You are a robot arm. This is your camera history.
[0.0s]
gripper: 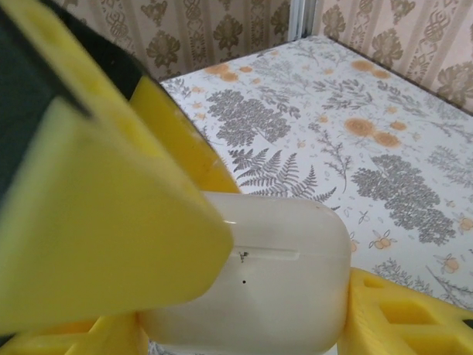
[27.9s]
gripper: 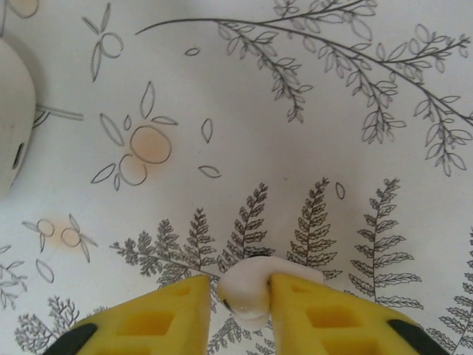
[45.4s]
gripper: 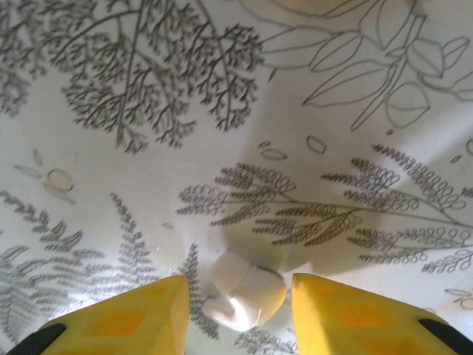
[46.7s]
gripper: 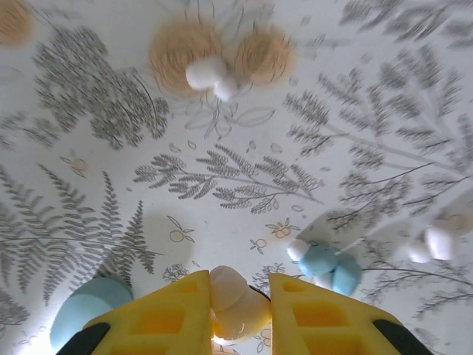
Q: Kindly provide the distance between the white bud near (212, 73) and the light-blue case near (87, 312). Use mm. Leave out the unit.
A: 155
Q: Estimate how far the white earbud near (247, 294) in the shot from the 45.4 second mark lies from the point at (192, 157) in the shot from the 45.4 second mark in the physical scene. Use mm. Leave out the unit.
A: 43
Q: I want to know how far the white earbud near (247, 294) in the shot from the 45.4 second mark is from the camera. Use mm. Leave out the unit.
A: 89
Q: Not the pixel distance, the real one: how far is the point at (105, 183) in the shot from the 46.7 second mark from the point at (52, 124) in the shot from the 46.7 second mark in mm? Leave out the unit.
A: 48
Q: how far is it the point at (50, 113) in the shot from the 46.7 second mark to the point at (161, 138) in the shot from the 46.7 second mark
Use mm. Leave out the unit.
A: 71
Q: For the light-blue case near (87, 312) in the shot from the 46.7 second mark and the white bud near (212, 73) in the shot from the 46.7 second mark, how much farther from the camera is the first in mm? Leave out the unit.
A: 27
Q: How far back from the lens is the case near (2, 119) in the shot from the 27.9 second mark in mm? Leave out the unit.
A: 78
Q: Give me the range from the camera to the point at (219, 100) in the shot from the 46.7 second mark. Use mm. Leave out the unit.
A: 166
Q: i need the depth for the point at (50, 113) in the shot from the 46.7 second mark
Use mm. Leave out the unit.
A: 180
